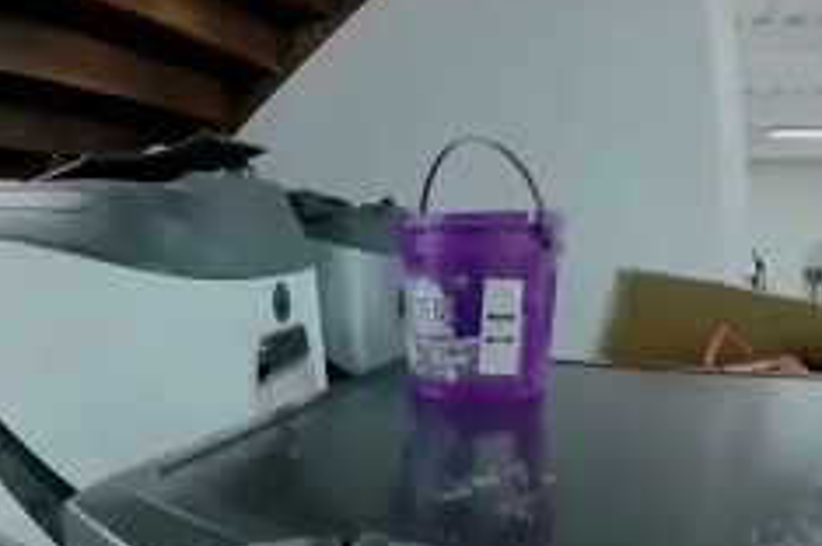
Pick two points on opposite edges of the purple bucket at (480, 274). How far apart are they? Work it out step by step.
Real span ≈ 13.6 cm
Opposite edges: (404, 271), (554, 271)
Span in pixels = 554 − 404 = 150 px
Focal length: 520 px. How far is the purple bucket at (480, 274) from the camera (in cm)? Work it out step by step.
Depth = focal length × real span ÷ span in pixels = 520 × 13.6 ÷ 150 = 47.1 cm
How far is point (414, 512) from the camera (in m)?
0.268
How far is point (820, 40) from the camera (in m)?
2.788
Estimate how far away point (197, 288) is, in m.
0.542
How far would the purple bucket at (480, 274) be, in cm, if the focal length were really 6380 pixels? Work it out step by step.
Depth = focal length × real span ÷ span in pixels = 6380 × 13.6 ÷ 150 = 578.5 cm
